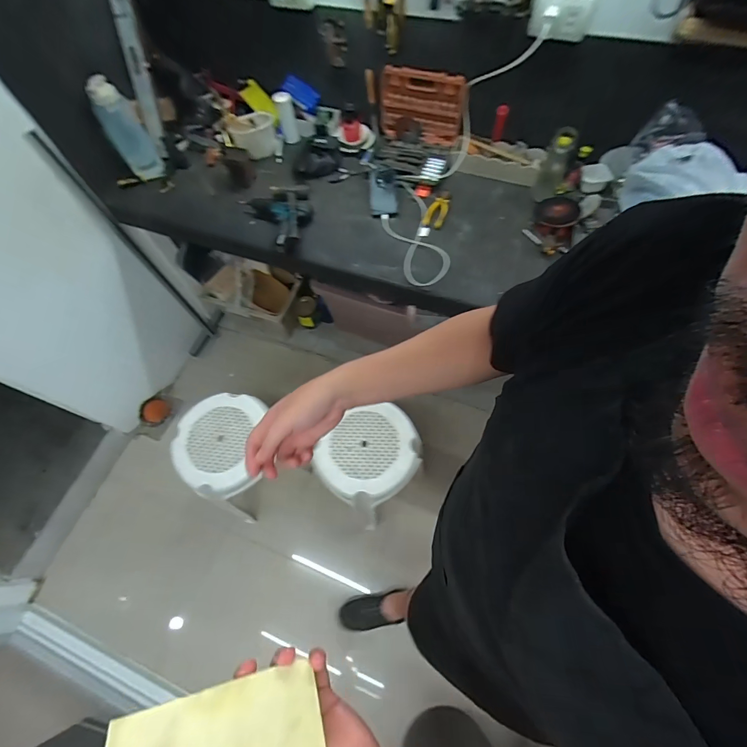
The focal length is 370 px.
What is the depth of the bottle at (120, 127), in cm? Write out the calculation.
Opposite edges: (94, 74), (151, 180)
Real size across the line of sight ≈ 37.3 cm
Size in the image = sqrt((151 - 94)^2 + (180 - 74)^2) = 120 px
Distance = focal length * real size / size in the image = 370 * 37.3 / 120 = 115.0 cm
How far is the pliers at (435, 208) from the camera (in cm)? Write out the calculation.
Opposite edges: (447, 191), (430, 229)
Real size across the line of sight ≈ 12.2 cm
Size in the image = sqrt((447 - 430)^2 + (229 - 191)^2) = 42 px
Distance = focal length * real size / size in the image = 370 * 12.2 / 42 = 107.5 cm
